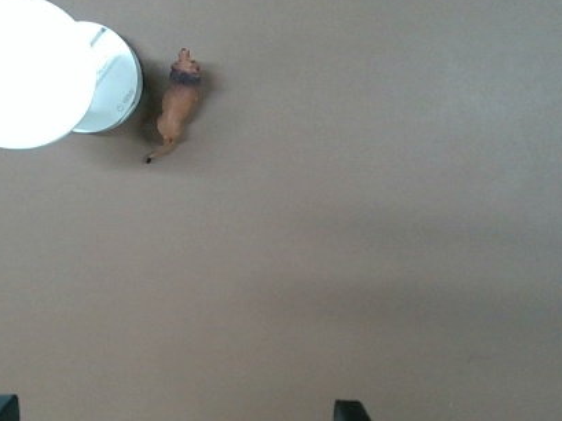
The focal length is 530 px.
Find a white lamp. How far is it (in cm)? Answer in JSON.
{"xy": [24, 74], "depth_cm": 39.2}
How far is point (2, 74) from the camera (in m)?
0.389
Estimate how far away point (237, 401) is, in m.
0.677
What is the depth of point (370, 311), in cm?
65.3
